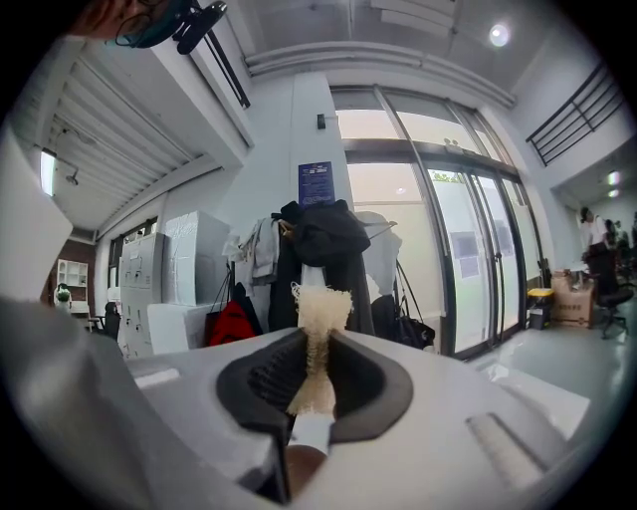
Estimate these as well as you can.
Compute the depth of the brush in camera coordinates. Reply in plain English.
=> The distance from the camera to the brush is 0.10 m.
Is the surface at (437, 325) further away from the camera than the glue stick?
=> This photo doesn't show any glue stick.
